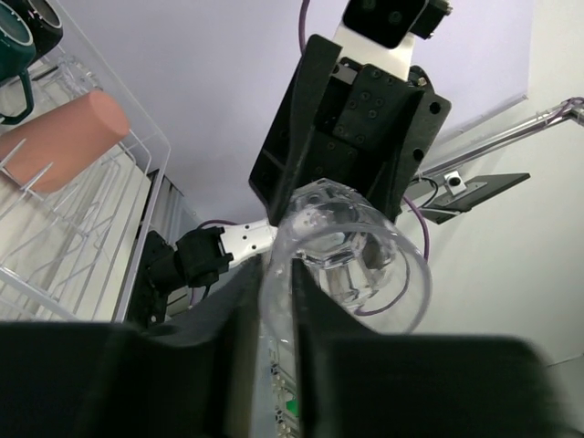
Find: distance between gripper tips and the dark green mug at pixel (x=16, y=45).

Estimated at 38.4cm.

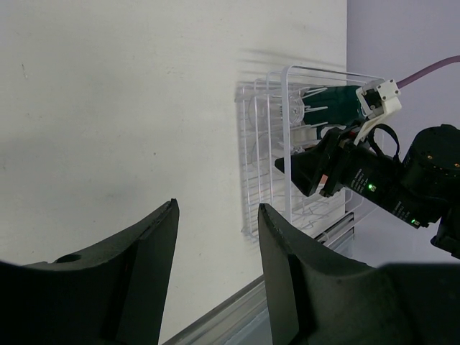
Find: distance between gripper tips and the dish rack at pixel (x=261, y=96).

Estimated at 40.3cm.

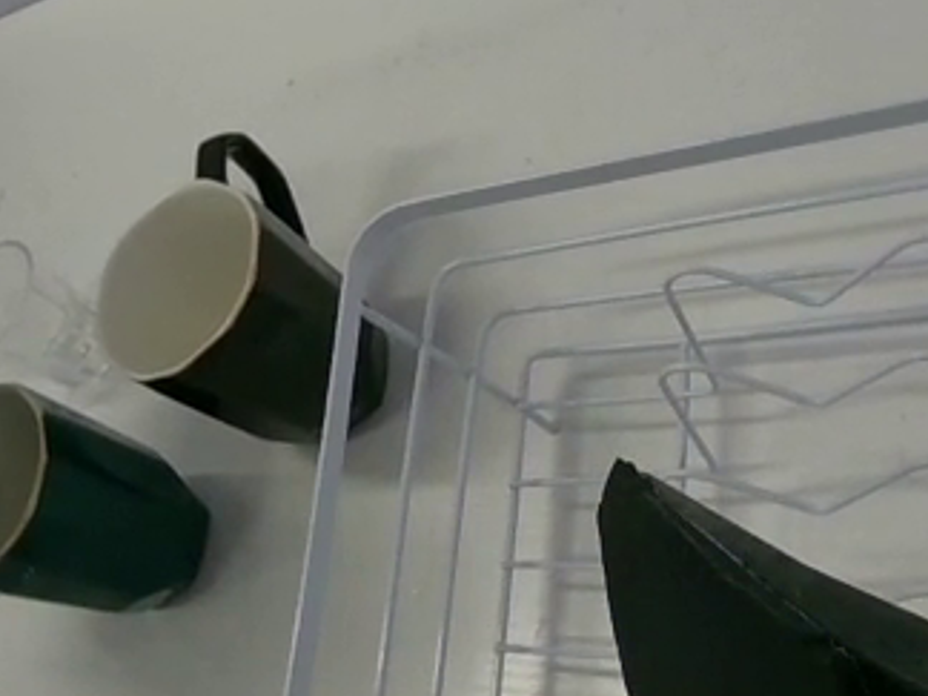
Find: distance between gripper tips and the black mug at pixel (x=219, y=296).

Estimated at 27.0cm.

